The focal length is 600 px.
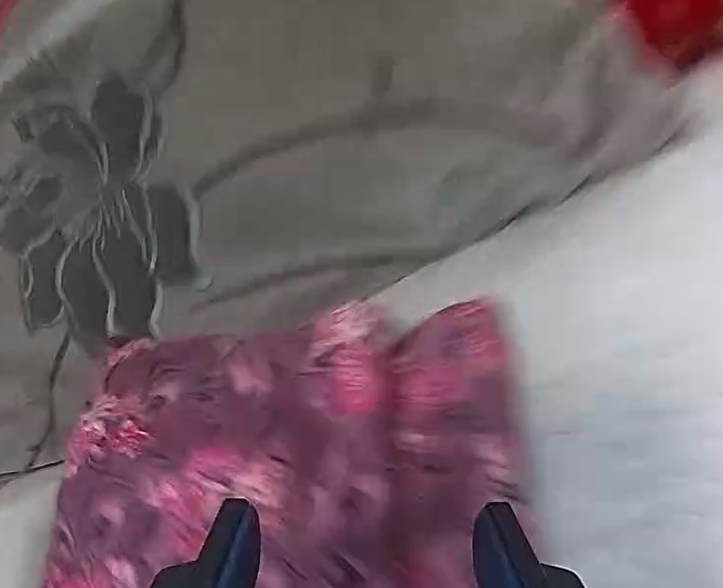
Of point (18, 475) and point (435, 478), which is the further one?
point (18, 475)

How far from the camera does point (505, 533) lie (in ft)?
0.32

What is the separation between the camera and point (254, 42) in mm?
259

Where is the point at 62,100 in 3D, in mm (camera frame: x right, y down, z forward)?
(-167, -113, 298)

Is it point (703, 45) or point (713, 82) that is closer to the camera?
point (713, 82)

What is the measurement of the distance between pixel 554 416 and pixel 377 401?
0.06 m

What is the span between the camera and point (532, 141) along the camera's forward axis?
0.863 feet

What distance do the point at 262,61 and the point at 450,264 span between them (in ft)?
0.43

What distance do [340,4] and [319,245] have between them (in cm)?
11.8

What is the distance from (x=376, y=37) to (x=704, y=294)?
0.17 metres

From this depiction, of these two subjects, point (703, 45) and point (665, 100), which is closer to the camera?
point (665, 100)

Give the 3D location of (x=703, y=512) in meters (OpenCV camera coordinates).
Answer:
(0.102, 0.062, 0.148)

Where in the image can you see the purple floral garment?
[327, 471]

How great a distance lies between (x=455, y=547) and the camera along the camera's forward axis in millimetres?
164

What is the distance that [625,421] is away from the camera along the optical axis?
184mm

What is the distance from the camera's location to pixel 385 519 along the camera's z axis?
0.578ft

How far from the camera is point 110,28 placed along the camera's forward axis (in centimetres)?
27.0

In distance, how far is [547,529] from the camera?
17.5cm
